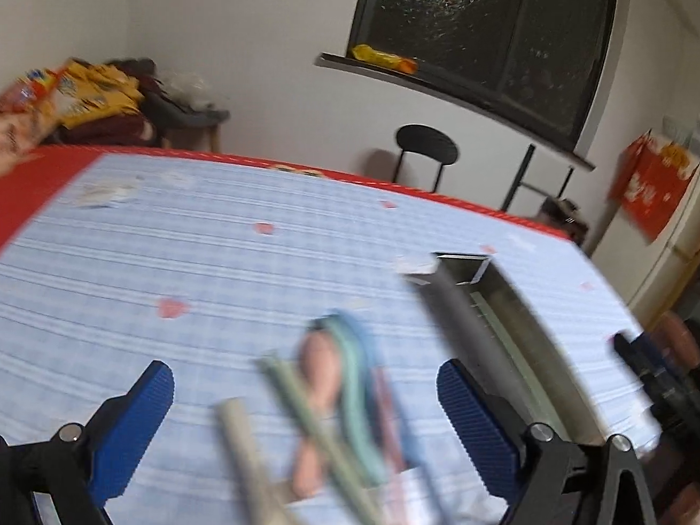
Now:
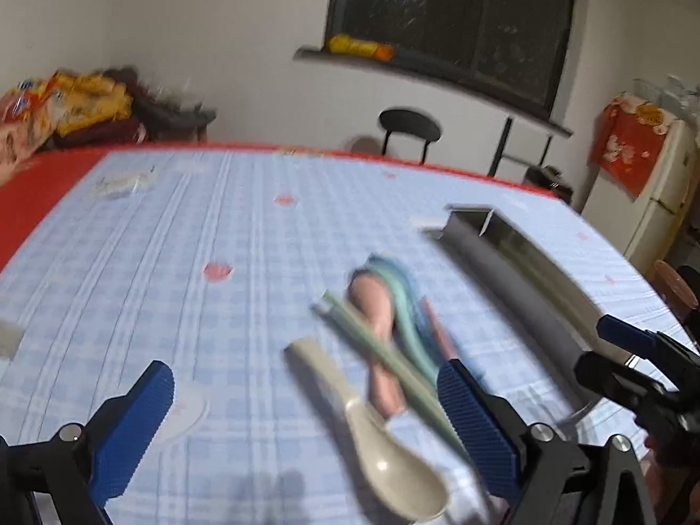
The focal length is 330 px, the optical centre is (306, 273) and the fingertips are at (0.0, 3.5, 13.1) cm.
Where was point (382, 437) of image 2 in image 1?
[283, 515]
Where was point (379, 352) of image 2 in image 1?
[311, 423]
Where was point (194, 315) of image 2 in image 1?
[139, 354]
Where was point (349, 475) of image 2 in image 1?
out of view
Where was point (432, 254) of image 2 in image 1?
[409, 306]
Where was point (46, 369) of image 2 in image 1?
[3, 386]
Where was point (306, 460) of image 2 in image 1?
[211, 521]
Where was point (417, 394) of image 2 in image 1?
[341, 473]
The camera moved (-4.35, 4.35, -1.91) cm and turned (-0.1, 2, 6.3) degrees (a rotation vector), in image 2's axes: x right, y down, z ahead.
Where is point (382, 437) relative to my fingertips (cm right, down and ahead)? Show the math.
In image 1: (283, 515)
Lens distortion: too large to triangulate
Depth by eye ≈ 17.0 cm
Right of the camera ≈ 4.4 cm
Down from the camera ≈ 9.5 cm
From the fingertips = (right, down, depth) - fingertips = (4.4, 9.5, 17.0) - (0.0, 3.5, 13.1) = (4.4, 6.0, 3.9) cm
Between the fingers? no
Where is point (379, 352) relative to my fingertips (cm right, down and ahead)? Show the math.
In image 1: (311, 423)
Lens distortion: too large to triangulate
Depth by eye ≈ 22.1 cm
Right of the camera ≈ 5.1 cm
Down from the camera ≈ 5.5 cm
From the fingertips = (right, down, depth) - fingertips = (5.1, 5.5, 22.1) - (0.0, 3.5, 13.1) = (5.1, 2.0, 9.0) cm
Between the fingers? no
